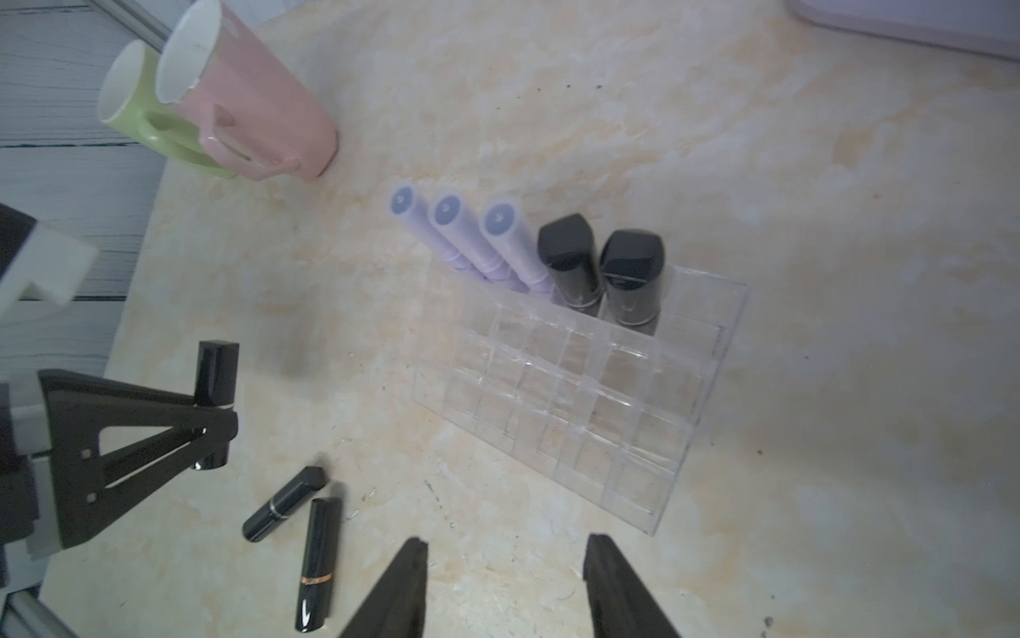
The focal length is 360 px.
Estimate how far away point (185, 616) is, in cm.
31.4
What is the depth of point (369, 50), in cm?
35.2
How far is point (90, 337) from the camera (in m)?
0.449
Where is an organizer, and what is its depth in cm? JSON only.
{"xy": [579, 419], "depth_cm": 20.6}
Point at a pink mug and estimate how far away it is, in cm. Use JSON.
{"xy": [254, 99], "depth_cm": 26.8}
